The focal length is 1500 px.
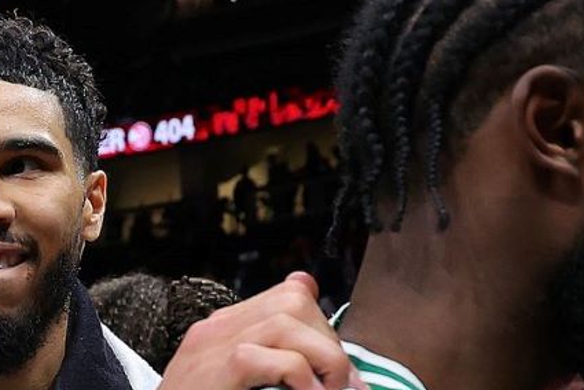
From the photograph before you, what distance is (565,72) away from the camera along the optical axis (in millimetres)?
1294

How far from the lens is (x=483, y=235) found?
1.32m

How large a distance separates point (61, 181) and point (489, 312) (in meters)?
1.16

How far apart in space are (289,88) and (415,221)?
2352cm

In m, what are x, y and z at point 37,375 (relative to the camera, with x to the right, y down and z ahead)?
(-0.40, 0.28, 2.34)

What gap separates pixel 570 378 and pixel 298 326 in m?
0.28

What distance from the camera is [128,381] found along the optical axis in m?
2.44

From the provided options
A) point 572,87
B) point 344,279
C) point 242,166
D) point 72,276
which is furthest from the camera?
point 242,166

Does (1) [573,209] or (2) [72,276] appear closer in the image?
(1) [573,209]

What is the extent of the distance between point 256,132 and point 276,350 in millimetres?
24747

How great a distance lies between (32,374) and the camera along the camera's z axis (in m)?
2.33

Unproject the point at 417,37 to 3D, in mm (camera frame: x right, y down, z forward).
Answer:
(112, -141, 1367)

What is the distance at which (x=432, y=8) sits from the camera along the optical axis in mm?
1372

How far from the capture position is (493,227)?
131cm

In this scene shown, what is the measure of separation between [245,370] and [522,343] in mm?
248

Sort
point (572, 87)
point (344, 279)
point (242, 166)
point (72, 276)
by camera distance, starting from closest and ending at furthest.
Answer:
1. point (572, 87)
2. point (72, 276)
3. point (344, 279)
4. point (242, 166)

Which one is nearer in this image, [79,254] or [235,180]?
[79,254]

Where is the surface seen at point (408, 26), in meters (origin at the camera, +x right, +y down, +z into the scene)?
(0.11, -0.15, 1.39)

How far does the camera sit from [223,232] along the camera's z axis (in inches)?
891

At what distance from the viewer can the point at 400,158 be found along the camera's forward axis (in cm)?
136

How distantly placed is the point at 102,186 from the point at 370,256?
1198 millimetres

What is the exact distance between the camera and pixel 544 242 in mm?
1311

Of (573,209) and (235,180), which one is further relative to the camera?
(235,180)
